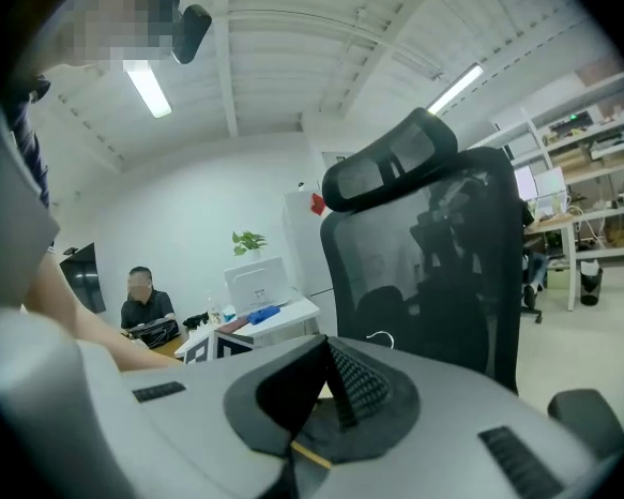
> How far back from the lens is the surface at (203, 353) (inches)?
4.8 in.
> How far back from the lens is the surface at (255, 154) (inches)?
69.5 in.
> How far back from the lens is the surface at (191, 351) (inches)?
5.3 in.
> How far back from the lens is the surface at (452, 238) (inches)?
9.6 in.
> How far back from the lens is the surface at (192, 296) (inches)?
57.6 in.
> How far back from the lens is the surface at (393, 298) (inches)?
12.9 in.
